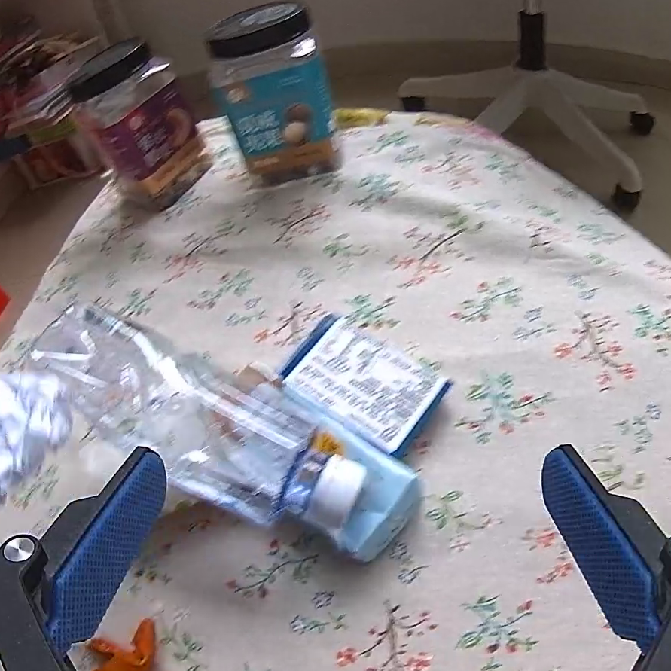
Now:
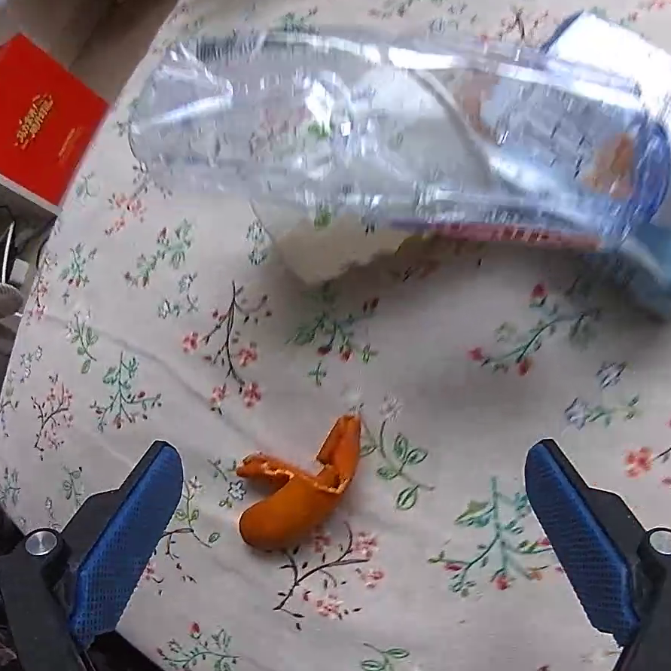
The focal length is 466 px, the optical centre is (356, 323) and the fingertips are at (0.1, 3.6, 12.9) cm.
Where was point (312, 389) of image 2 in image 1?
[131, 599]
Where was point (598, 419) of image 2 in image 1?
[314, 628]
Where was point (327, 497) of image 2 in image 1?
[136, 668]
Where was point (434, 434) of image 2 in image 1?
[208, 633]
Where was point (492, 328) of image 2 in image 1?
[243, 567]
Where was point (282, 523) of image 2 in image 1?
out of view
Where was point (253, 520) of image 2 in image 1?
out of view
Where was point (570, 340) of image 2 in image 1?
[294, 576]
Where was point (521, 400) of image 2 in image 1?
[262, 614]
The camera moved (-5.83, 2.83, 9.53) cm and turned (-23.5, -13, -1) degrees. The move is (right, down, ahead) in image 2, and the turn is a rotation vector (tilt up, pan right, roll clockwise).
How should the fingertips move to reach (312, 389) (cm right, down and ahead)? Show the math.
Match in image 1: (131, 599)
Lens distortion: too large to triangulate
Depth ≈ 18.9 cm
Right of the camera = (x − centre x) × depth / focal length = (312 − 356) × 18.9 / 466 = -1.8 cm
Down from the camera = (y − centre y) × depth / focal length = (389 − 323) × 18.9 / 466 = 2.7 cm
Offset = (right, down, depth) − fingertips = (-1.8, 2.7, 18.9) − (0.1, 3.6, 12.9) = (-1.9, -0.9, 6.0) cm
Between the fingers? no
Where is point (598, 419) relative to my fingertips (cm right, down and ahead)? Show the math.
Match in image 1: (314, 628)
Lens distortion: too large to triangulate
Depth ≈ 14.7 cm
Right of the camera ≈ 8.6 cm
Down from the camera ≈ 3.4 cm
Offset = (right, down, depth) − fingertips = (8.6, 3.4, 14.7) − (0.1, 3.6, 12.9) = (8.5, -0.2, 1.8) cm
Between the fingers? no
